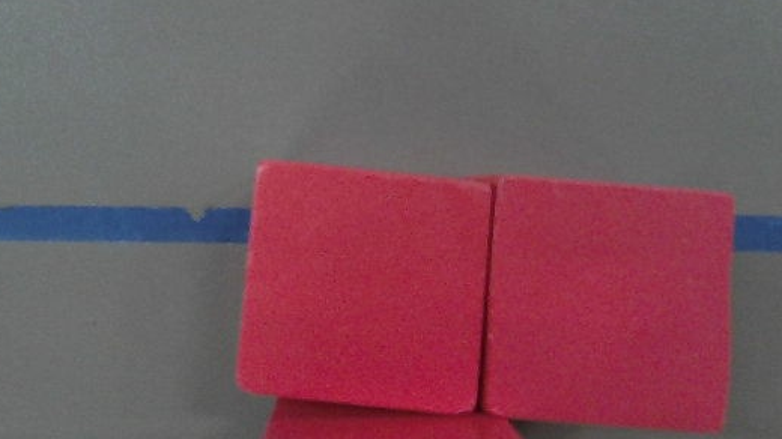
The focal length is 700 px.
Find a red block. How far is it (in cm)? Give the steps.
Location: (369, 283)
Edge pixels: (246, 276), (485, 300)
Size in the image = √((485 - 246)² + (300 - 276)²) = 240 px
Actual size ≈ 5.1 cm
Distance from the camera = focal length × actual size / size in the image = 700 × 5.1 / 240 = 14.9 cm
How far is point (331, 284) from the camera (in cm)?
14.8
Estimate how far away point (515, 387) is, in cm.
14.7
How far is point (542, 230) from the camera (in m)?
0.149
